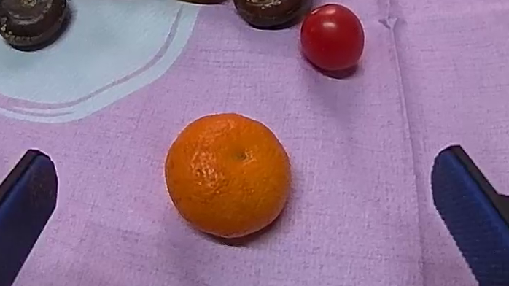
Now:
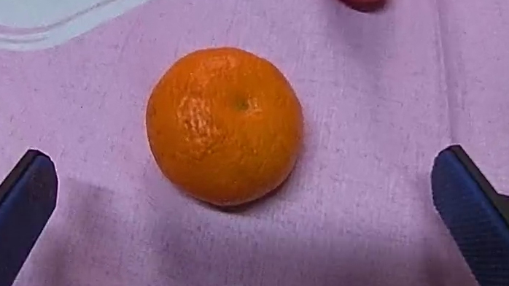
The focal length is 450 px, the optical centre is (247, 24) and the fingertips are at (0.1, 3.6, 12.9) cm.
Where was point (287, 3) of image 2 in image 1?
[273, 76]
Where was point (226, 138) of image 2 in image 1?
[230, 182]
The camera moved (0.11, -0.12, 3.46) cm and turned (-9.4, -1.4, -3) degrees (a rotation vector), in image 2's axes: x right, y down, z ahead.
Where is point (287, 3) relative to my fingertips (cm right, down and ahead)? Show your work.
Match in image 1: (273, 76)
Lens distortion: small
With the camera's turn undone = (273, 76) rotated by (9.4, 1.4, 3) degrees = (283, 4)
Shift in x = 283 - 287 = -4 px, too small to triangulate
Depth: about 17.0 cm
Right of the camera = (x - centre x) * depth / focal length = (287 - 247) * 17.0 / 450 = 1.5 cm
Down from the camera = (y - centre y) * depth / focal length = (3 - 24) * 17.0 / 450 = -0.8 cm
From the fingertips = (right, down, depth) - fingertips = (1.5, -0.8, 17.0) - (0.1, 3.6, 12.9) = (1.4, -4.4, 4.1) cm
Would closing now pinch that exact spot? no
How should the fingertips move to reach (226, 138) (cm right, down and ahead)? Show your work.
Match in image 1: (230, 182)
Lens distortion: too large to triangulate
Depth: about 11.0 cm
Right of the camera = (x - centre x) * depth / focal length = (226 - 247) * 11.0 / 450 = -0.5 cm
Down from the camera = (y - centre y) * depth / focal length = (138 - 24) * 11.0 / 450 = 2.8 cm
From the fingertips = (right, down, depth) - fingertips = (-0.5, 2.8, 11.0) - (0.1, 3.6, 12.9) = (-0.6, -0.8, -1.9) cm
Would closing now pinch that exact spot? maybe
